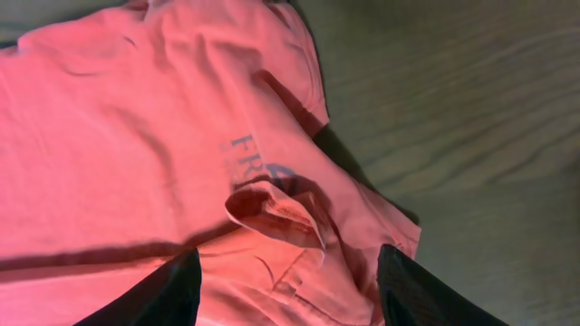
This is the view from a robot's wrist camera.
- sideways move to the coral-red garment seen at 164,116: left 4.7 inches
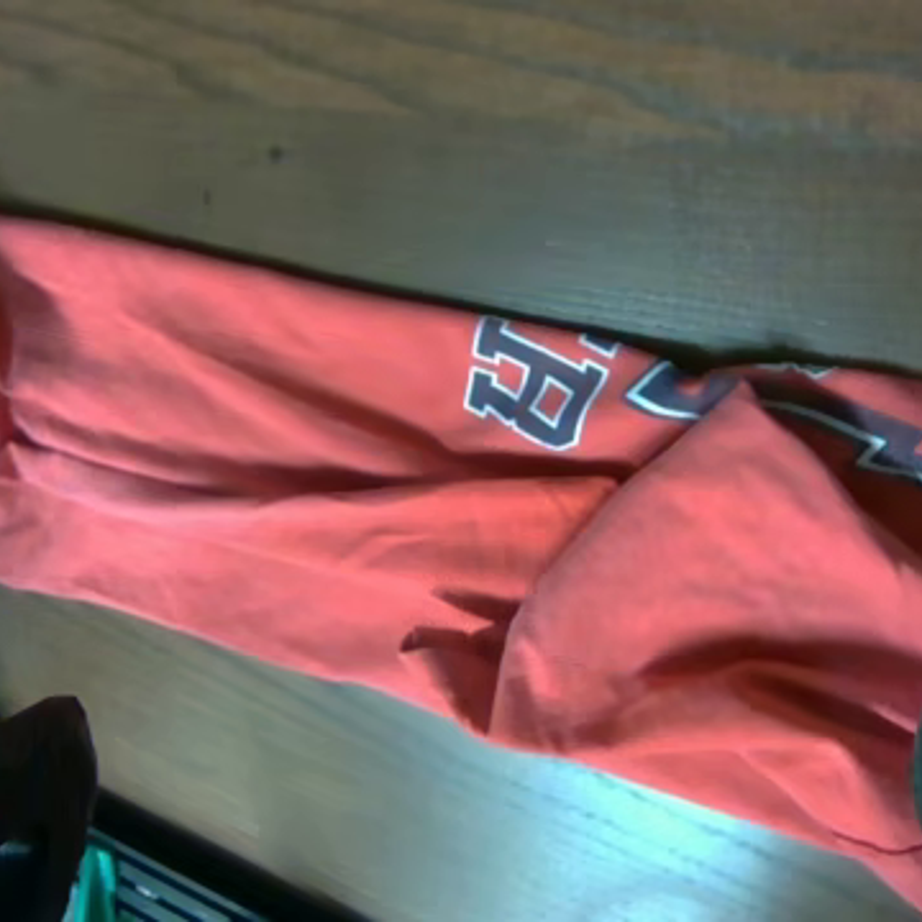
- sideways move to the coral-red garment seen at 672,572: right 2.1 inches
